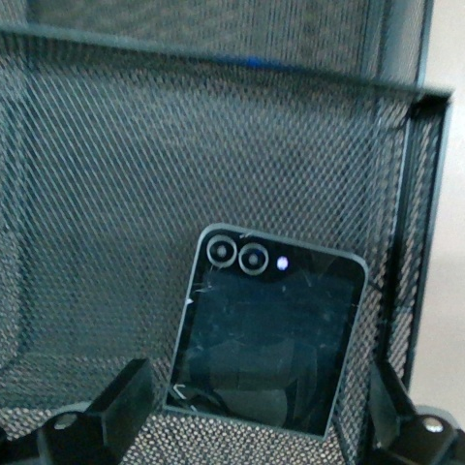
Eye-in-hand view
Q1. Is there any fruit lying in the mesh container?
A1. No, there is no fruit in it.

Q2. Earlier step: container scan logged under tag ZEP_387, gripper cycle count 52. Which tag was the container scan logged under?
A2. ZEP_387

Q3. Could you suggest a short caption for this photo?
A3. Folded phone in a mesh basket

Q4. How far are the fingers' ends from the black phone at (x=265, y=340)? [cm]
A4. 1.7

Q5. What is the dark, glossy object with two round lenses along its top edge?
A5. It is a phone, apparently a folding one that is closed.

